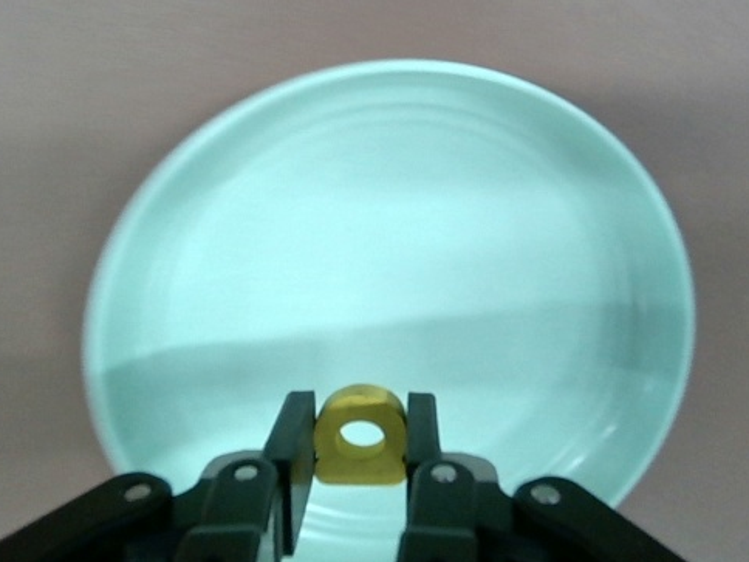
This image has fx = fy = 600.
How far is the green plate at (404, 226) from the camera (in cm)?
19.1
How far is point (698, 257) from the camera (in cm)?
22.8
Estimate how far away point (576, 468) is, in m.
0.229
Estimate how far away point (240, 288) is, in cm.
20.2
